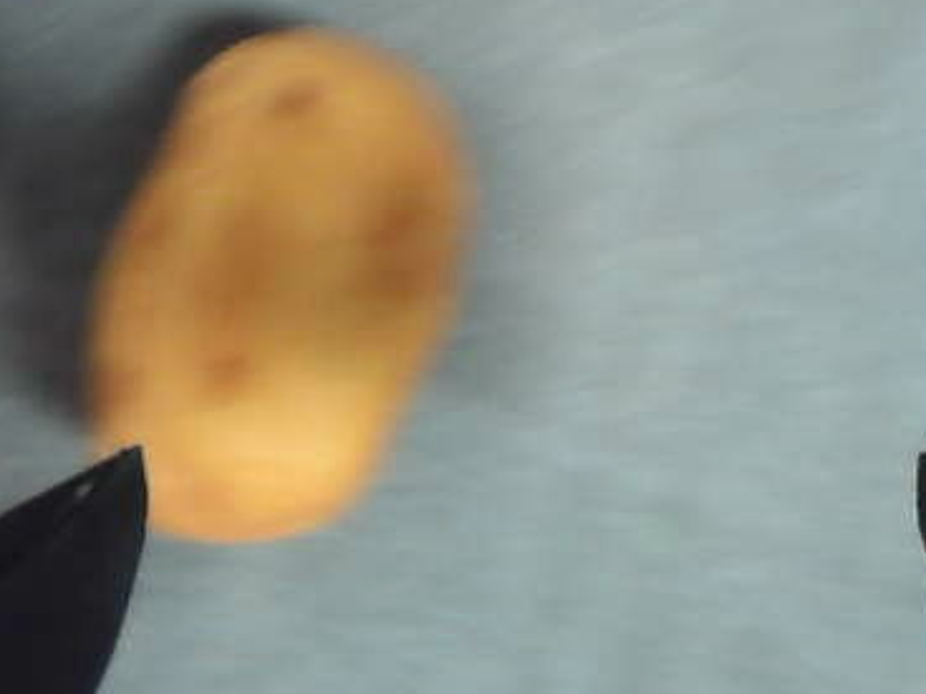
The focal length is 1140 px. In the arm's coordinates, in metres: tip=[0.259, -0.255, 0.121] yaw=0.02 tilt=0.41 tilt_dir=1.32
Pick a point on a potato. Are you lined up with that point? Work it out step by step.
Potato: pixel (278, 281)
Going straight down, the gripper lands at: (476, 395)
Offset right in the image ~ -0.036 m
Offset up in the image ~ 0.024 m
Image right, in the arm's axes = (cos(yaw), sin(yaw)) = (cos(0.02), sin(0.02)) = (1.000, 0.020)
Image up, in the arm's axes = (-sin(yaw), cos(yaw)) = (-0.020, 1.000)
Move = offset right * image right + offset up * image up = -0.036 * (1.000, 0.020) + 0.024 * (-0.020, 1.000) = (-0.036, 0.023) m
Target = tip + move = (0.259, -0.255) + (-0.036, 0.023) = (0.223, -0.232) m
Distance to move = sqrt((-0.036)**2 + 0.023**2) = 0.043 m
Lined up (within 0.02 m)? 0.043 >= 0.02, so no
